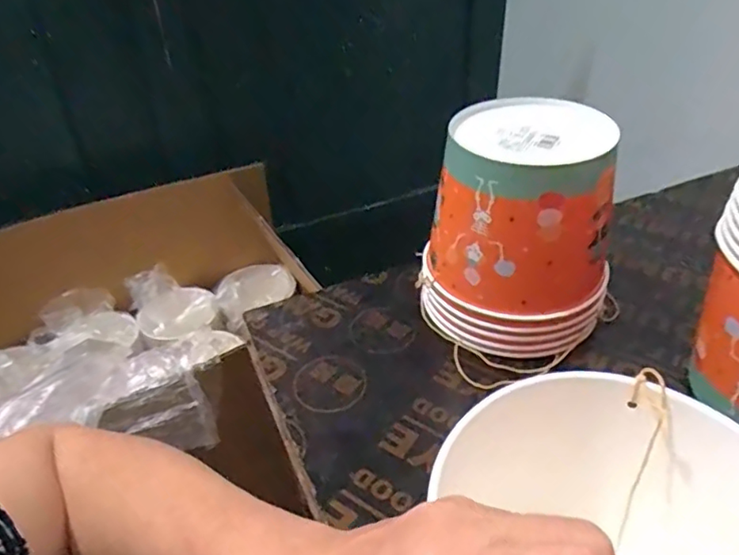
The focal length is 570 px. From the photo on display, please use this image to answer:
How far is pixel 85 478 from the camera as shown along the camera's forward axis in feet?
0.980

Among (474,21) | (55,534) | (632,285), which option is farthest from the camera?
(474,21)

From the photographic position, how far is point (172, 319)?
3.959ft

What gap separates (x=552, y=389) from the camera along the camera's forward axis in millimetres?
314

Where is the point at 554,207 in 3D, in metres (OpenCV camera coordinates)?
(0.141, -0.053, 0.446)

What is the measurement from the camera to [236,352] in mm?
728

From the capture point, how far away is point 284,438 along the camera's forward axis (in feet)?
1.523

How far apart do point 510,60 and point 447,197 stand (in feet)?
3.206

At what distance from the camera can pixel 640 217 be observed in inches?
27.48

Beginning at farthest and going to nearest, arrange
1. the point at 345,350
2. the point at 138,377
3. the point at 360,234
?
the point at 360,234 → the point at 138,377 → the point at 345,350

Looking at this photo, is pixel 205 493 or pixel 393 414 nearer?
pixel 205 493

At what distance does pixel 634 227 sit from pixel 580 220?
26.7 centimetres

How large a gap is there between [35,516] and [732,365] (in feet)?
1.505

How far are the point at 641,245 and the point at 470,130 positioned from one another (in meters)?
0.282

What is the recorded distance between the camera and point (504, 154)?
1.534 ft

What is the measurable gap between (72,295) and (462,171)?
3.104 feet

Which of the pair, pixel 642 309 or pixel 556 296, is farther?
pixel 642 309

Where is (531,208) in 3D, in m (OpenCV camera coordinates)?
(0.123, -0.053, 0.445)

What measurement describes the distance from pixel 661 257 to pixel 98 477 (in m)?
0.584

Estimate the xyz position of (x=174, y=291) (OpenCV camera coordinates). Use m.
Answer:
(-0.427, 0.031, 1.234)

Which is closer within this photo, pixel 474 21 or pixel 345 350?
pixel 345 350

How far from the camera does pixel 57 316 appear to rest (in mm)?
1148

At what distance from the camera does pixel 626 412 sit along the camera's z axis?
320mm
